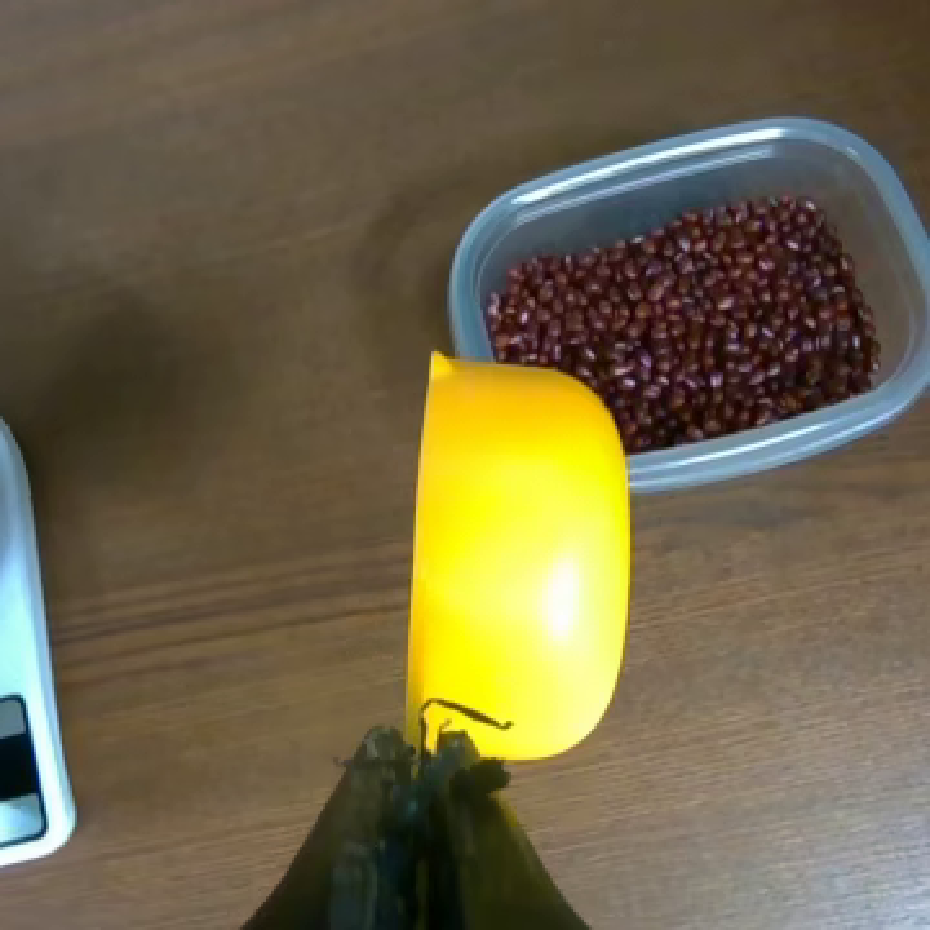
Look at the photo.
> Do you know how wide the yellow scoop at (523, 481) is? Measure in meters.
Around 0.026 meters, I'd say.
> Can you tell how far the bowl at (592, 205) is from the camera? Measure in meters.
0.310 meters or so.
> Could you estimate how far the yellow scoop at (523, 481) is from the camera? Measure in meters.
Estimated at 0.099 meters.
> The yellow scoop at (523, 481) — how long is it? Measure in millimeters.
Somewhere around 49 millimeters.
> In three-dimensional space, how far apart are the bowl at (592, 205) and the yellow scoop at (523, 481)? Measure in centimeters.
Best guess: 23.7 centimeters.
